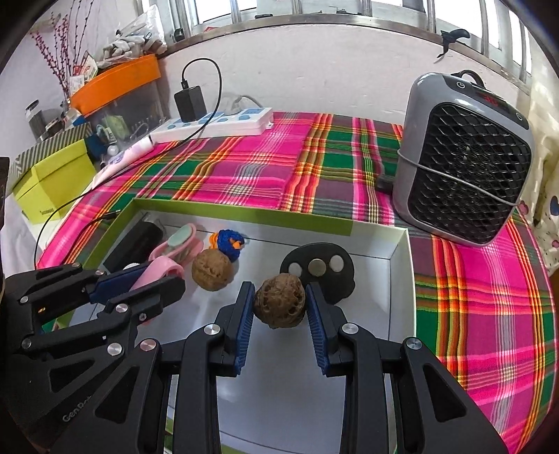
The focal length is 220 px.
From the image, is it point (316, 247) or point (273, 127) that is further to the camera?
point (273, 127)

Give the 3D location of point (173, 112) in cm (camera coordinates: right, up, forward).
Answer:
(-30.5, 35.5, 49.9)

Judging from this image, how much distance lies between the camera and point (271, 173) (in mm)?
231

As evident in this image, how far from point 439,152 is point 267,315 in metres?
0.15

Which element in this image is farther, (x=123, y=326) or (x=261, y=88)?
(x=261, y=88)

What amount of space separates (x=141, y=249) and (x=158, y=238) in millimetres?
20

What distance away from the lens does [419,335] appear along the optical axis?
107 millimetres

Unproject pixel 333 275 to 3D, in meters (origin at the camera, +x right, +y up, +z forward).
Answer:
(0.032, -0.024, 0.122)

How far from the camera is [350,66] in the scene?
1.028ft

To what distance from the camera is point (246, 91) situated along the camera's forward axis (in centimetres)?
41.7

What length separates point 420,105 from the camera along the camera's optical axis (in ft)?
0.33

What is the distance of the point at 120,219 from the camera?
0.17m

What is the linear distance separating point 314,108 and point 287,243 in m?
0.38

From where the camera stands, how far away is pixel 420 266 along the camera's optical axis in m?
0.14

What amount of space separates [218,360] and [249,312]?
0.03m

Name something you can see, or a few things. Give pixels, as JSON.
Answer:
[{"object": "yellow-green box", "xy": [51, 182]}]

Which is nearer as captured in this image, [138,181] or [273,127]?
[138,181]

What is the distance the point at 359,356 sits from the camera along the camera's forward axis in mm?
61
